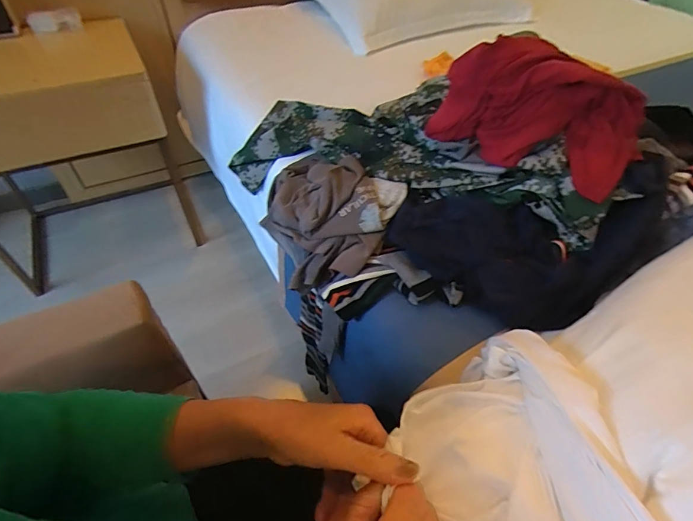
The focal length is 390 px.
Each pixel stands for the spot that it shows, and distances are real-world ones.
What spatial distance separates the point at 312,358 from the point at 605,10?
1.63 m

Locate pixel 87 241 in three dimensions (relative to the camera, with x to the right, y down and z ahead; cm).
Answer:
(-91.1, -6.7, 136.3)

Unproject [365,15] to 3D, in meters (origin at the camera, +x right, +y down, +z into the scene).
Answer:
(0.058, -0.729, 1.150)

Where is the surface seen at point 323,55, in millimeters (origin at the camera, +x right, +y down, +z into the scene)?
(-67, -593, 1121)

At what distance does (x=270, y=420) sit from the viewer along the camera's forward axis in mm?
310

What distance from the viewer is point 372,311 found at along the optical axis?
58.1 centimetres

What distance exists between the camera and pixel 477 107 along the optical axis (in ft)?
1.81

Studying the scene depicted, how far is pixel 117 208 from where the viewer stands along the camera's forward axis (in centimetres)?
141.2

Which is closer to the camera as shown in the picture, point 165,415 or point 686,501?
point 686,501

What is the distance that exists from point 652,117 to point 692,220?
275mm

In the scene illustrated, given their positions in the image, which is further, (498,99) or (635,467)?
(498,99)

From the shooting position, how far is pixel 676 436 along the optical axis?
0.25m

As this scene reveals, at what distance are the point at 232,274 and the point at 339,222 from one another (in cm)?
83.0

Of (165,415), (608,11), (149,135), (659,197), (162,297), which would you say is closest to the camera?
(165,415)

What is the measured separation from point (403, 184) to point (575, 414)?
441mm

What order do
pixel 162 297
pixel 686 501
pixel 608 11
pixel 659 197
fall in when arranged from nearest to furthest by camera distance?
pixel 686 501, pixel 659 197, pixel 162 297, pixel 608 11

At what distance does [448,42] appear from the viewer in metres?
1.19

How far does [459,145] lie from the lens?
0.59 metres

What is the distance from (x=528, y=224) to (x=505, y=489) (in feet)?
1.25

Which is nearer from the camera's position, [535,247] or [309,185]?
[535,247]

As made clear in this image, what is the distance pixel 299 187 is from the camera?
69.0 centimetres

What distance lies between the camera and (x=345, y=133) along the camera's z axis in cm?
72.0

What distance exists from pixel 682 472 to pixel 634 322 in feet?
0.39
